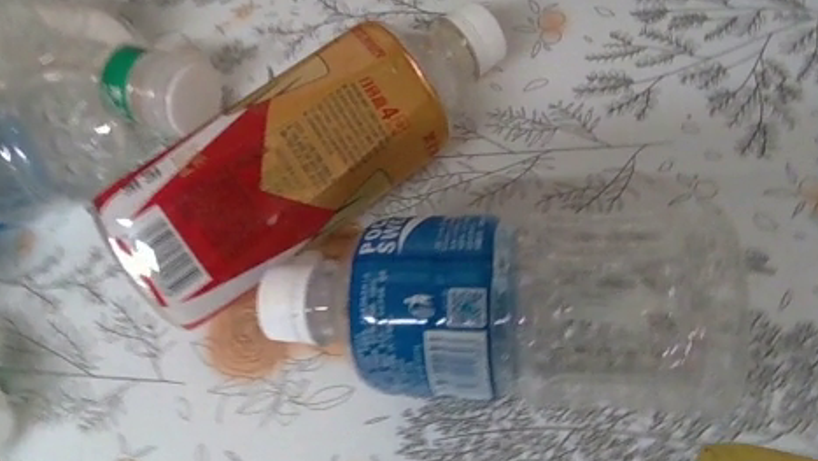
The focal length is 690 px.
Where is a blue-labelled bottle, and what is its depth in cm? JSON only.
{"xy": [543, 309], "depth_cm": 24.2}
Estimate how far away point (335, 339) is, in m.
0.250
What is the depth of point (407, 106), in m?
0.268
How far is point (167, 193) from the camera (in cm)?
25.6
